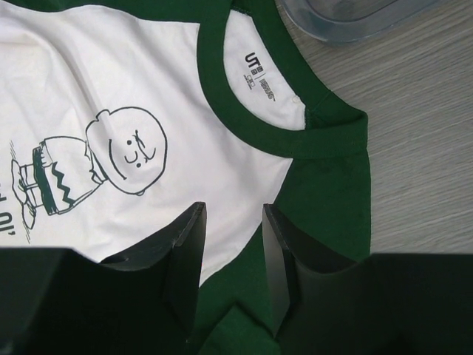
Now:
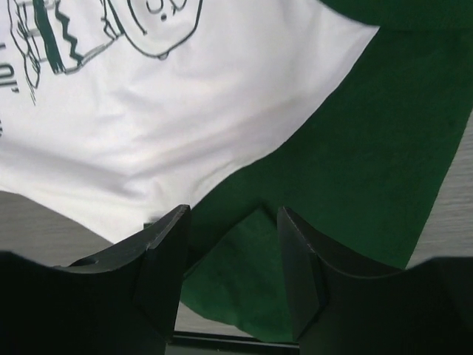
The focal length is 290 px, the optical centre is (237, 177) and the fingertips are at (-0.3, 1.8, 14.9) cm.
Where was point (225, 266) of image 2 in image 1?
out of view
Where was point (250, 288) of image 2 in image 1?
out of view
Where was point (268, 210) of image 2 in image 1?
[242, 305]
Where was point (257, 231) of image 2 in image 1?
[236, 329]
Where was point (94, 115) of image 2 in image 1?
[85, 245]
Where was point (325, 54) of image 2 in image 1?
[261, 178]
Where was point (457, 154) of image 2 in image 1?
[372, 236]
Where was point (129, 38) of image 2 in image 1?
[113, 182]
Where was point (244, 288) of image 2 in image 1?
out of view
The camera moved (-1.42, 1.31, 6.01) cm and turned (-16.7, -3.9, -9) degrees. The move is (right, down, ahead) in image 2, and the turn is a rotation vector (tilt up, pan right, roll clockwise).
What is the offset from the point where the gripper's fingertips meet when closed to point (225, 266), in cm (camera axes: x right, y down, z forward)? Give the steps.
Same point in image 1: out of view, so can't triangulate
Estimated depth: about 25.0 cm
Right of the camera = (x - centre x) * depth / focal length = (225 - 237) * 25.0 / 290 = -1.0 cm
Down from the camera = (y - centre y) * depth / focal length = (266 - 177) * 25.0 / 290 = 7.7 cm
Offset = (right, down, depth) - fingertips = (-1.0, 7.7, 25.0) - (-0.3, 1.8, 14.9) = (-0.7, 5.9, 10.1) cm
Between the fingers? no
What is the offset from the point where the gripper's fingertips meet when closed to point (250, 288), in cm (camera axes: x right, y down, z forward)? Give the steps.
Same point in image 1: out of view, so can't triangulate
Estimated depth: about 24.9 cm
Right of the camera = (x - centre x) * depth / focal length = (250 - 237) * 24.9 / 290 = 1.1 cm
Down from the camera = (y - centre y) * depth / focal length = (288 - 177) * 24.9 / 290 = 9.5 cm
Offset = (right, down, depth) - fingertips = (1.1, 9.5, 24.9) - (-0.3, 1.8, 14.9) = (1.4, 7.7, 10.0) cm
Between the fingers? no
